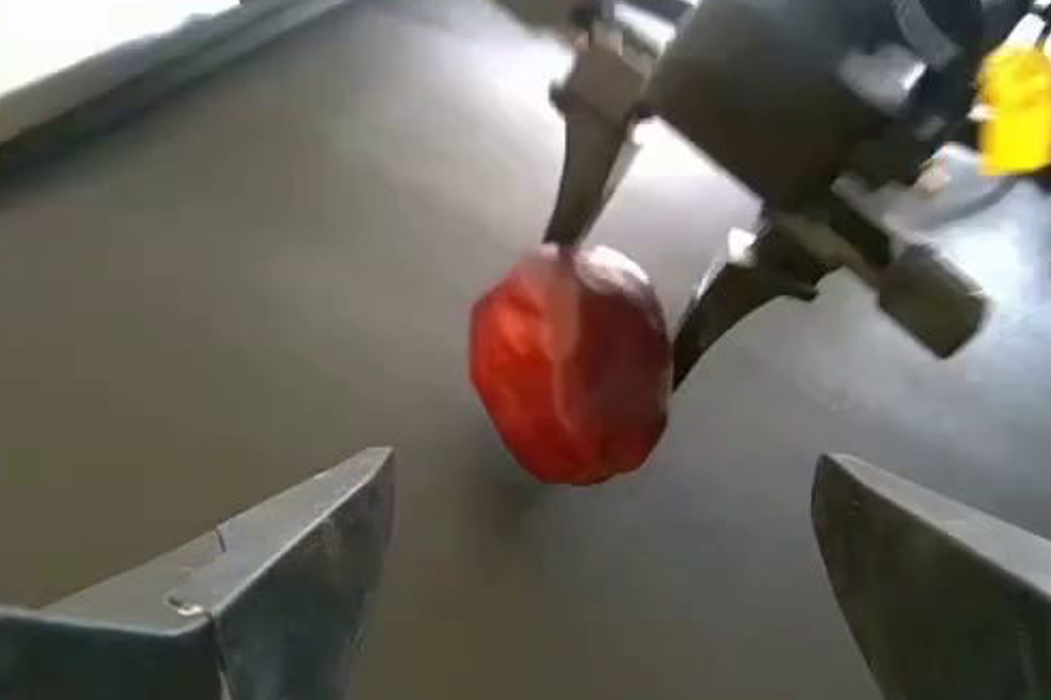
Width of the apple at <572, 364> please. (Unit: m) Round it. Around 0.07 metres
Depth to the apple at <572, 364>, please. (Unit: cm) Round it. Around 21 centimetres
